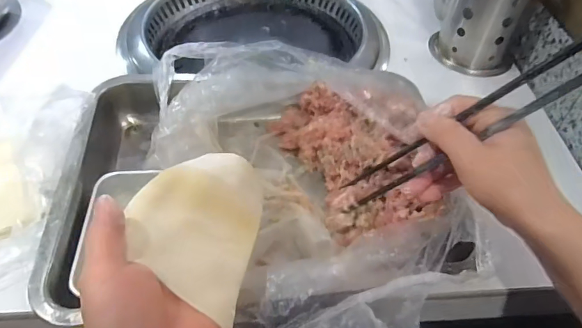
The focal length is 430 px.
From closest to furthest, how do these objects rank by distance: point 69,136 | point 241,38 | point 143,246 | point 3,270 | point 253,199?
point 143,246
point 253,199
point 3,270
point 69,136
point 241,38

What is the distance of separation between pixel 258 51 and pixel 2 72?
0.352 m

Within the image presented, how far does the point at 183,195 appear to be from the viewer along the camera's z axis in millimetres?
302

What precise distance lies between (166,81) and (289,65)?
0.119 m

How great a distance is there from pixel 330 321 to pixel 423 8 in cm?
55.3

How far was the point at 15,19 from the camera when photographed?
61.8 centimetres

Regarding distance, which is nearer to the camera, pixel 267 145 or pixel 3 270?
pixel 3 270

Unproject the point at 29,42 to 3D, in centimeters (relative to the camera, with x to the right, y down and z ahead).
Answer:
(-35.5, -16.6, 60.9)

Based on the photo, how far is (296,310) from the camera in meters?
0.292

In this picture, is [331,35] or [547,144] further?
[331,35]

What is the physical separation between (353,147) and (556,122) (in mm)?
288

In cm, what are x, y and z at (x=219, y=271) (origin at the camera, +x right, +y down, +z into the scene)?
(-4.5, 6.9, 28.1)

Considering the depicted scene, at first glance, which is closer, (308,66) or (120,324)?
(120,324)

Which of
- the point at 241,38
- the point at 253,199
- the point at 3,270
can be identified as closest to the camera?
the point at 253,199

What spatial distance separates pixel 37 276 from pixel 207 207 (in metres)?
0.136

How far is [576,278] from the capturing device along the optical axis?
0.839 ft

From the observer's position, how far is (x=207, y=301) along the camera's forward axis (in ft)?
0.859

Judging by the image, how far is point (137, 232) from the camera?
27.7cm

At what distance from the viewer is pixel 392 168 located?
0.380 meters

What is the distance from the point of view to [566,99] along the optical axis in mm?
484

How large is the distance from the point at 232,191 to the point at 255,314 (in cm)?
8.6

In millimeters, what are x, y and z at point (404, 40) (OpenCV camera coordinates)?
(169, -182, 616)

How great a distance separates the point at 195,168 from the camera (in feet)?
1.026
